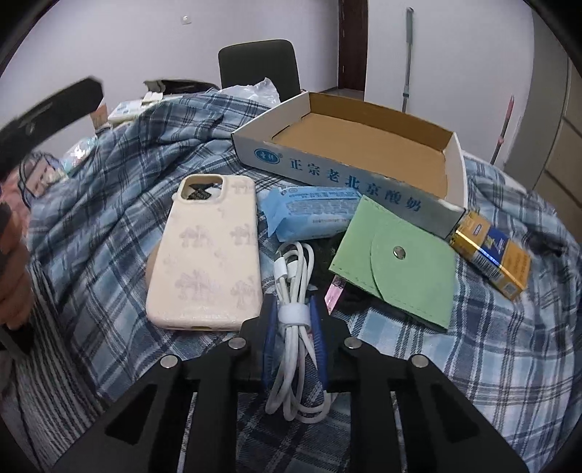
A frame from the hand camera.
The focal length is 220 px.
Between the cream phone case at x=207, y=255 and the empty cardboard box at x=364, y=146, the one lying at greater depth is the empty cardboard box.
From the lens, the blue tissue pack at x=313, y=211 is about 139 millimetres away.
The distance from the camera to pixel x=286, y=255 is 148 millimetres.
